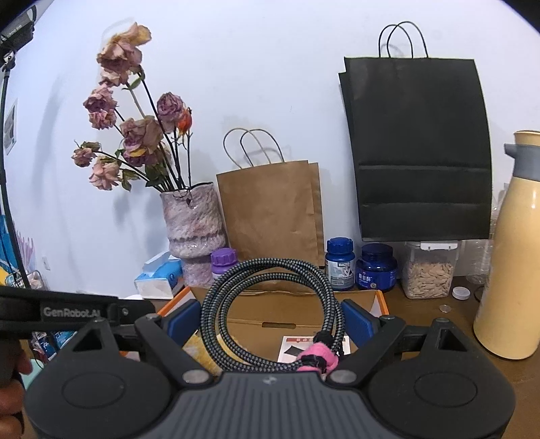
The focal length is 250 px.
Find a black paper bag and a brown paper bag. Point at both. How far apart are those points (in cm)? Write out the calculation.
Black paper bag: pixel (417, 118), depth ≈ 31.8 cm
Brown paper bag: pixel (272, 209), depth ≈ 47.6 cm
Difference in the image plane ≈ 27.1 cm
Depth difference = 47.6 − 31.8 = 15.8 cm
Total distance = √(difference in the image plane² + depth difference²) = √(27.1² + 15.8²) = 31.4 cm
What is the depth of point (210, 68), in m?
0.47
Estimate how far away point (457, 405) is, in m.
0.04
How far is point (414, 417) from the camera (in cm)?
3.7
